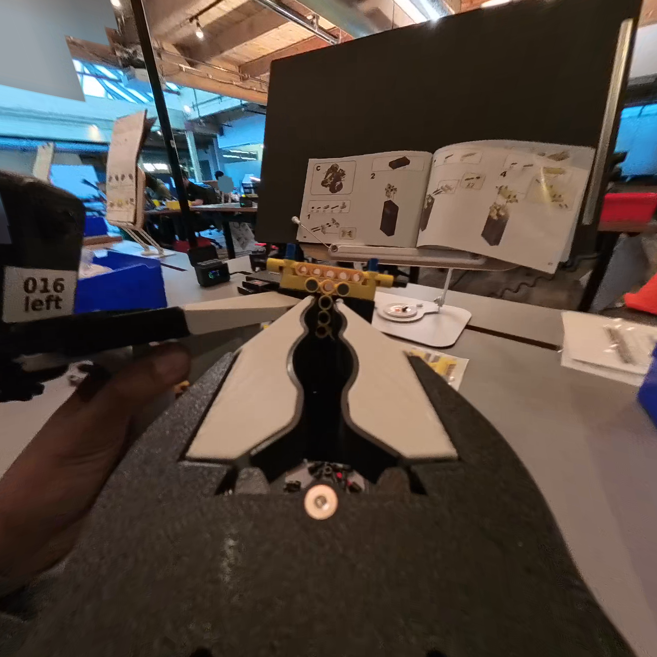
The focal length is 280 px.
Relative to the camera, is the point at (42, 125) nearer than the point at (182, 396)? No.
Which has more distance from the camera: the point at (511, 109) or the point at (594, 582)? The point at (511, 109).
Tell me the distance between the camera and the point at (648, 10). Roughly 3766mm.
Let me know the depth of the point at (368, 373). Roughly 88mm.
